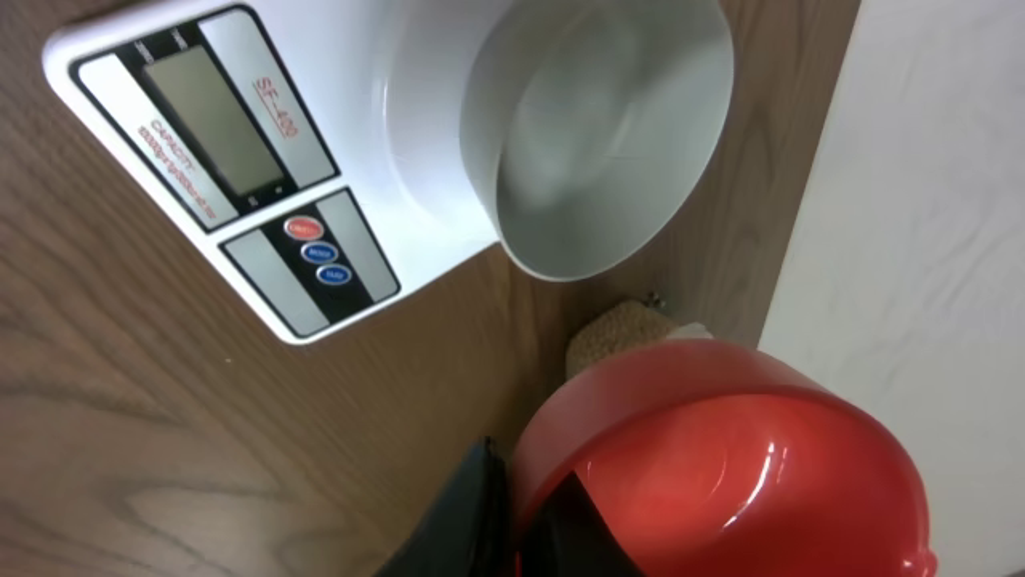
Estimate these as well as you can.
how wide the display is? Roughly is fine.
Best guess: 19 mm.
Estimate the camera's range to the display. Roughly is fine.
Somewhere near 162 mm.
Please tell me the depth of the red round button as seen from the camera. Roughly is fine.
Depth: 215 mm.
